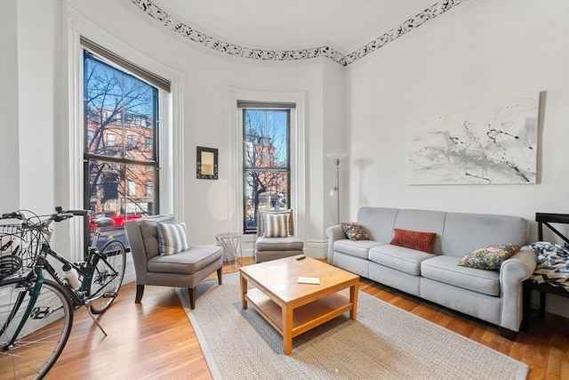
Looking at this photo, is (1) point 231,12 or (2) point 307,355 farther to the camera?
(1) point 231,12

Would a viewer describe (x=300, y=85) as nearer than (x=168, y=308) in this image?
No

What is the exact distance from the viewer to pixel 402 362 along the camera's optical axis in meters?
1.58

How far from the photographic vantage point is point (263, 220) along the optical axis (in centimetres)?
377

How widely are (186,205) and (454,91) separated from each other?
3933 millimetres

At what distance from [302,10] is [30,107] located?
10.3 feet

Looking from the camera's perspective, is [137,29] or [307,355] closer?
[307,355]

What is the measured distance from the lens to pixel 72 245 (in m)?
2.28

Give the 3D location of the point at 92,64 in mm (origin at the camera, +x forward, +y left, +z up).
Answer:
(2627, 2172, 1415)

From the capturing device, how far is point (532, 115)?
7.57ft

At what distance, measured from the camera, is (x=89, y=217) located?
102 inches

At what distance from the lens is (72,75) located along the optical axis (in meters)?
2.29

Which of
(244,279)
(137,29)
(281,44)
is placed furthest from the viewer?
(281,44)

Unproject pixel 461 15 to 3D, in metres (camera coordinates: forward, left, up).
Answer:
(2.81, -2.14, 2.10)

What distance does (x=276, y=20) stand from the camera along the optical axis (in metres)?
3.29

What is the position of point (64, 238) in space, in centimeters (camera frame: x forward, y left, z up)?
(223, 211, -46)

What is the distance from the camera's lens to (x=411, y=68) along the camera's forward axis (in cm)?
333

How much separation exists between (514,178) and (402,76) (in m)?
1.95

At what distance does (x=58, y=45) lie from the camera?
2.19 m

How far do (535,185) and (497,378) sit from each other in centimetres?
191

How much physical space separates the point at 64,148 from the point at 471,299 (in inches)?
156

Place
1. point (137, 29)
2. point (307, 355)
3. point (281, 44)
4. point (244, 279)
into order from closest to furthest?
point (307, 355) → point (244, 279) → point (137, 29) → point (281, 44)

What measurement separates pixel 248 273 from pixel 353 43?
394cm
